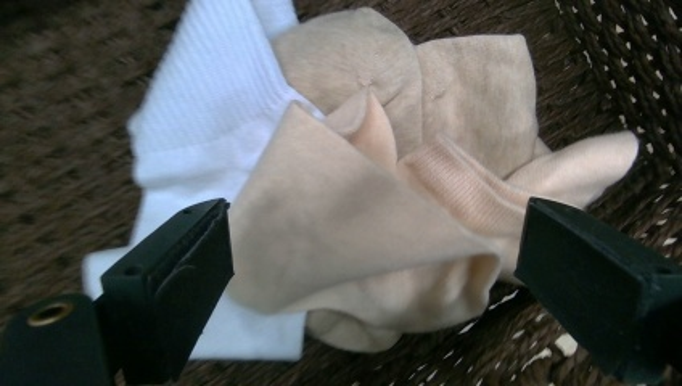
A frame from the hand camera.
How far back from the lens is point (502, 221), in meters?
It's 0.135 m away.
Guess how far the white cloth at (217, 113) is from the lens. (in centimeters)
Its depth is about 14.4 cm.
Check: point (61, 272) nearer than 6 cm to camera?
nope
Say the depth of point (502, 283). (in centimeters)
It's about 18.8 cm away.
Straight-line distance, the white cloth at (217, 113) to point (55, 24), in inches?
My estimate is 3.4 in.
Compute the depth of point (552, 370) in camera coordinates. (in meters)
About 0.130 m from the camera.
